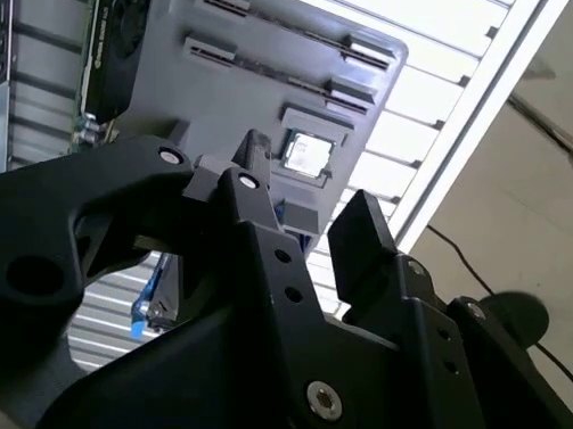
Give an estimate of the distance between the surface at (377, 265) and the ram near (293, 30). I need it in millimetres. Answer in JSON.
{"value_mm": 247}
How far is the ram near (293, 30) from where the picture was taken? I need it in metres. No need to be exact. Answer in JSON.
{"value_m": 0.32}
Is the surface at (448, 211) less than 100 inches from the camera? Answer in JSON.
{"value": true}
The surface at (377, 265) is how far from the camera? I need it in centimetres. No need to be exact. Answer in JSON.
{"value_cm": 13}
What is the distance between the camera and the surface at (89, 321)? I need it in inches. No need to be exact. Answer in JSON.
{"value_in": 20}
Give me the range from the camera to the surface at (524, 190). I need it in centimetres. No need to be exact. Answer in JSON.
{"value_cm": 133}
